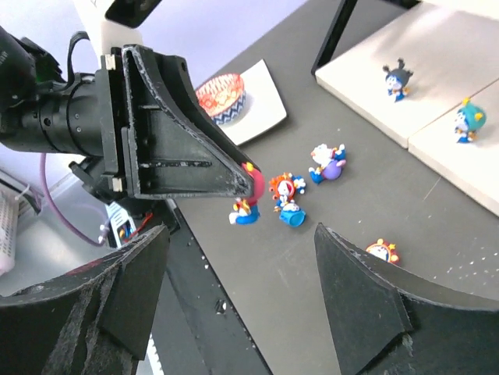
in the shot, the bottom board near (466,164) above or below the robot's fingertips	above
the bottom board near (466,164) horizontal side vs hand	right
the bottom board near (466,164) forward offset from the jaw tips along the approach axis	161 millimeters
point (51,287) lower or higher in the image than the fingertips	lower
